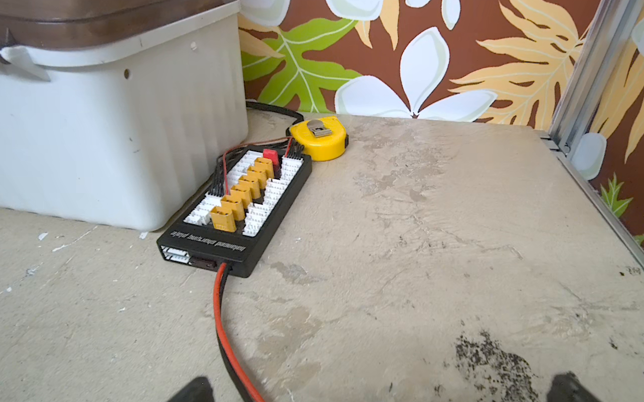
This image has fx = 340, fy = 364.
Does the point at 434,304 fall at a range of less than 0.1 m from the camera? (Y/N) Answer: N.
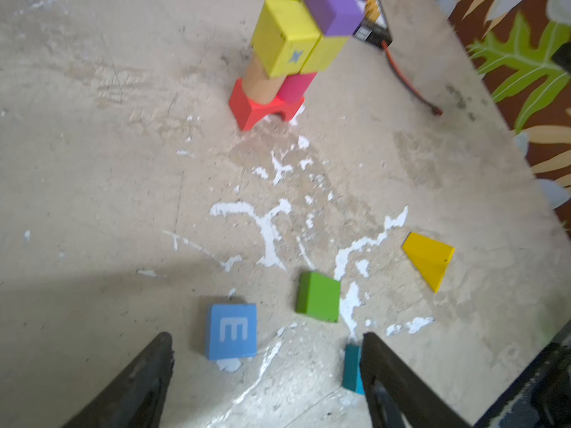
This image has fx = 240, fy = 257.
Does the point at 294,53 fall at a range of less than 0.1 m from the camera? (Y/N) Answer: N.
